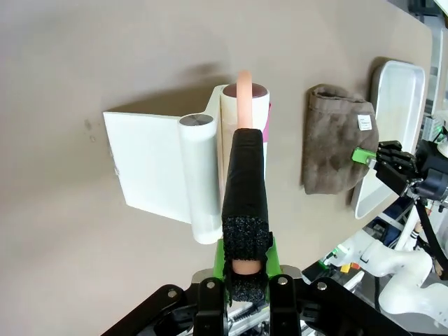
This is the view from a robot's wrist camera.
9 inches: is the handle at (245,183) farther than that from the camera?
No.
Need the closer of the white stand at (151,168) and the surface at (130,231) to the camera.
The white stand at (151,168).
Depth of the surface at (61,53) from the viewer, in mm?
159 millimetres.
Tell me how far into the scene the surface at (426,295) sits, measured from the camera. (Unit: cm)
56.6 centimetres.
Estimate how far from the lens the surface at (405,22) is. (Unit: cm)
38.7 centimetres.
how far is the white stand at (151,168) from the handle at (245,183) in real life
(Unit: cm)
11.8 centimetres.
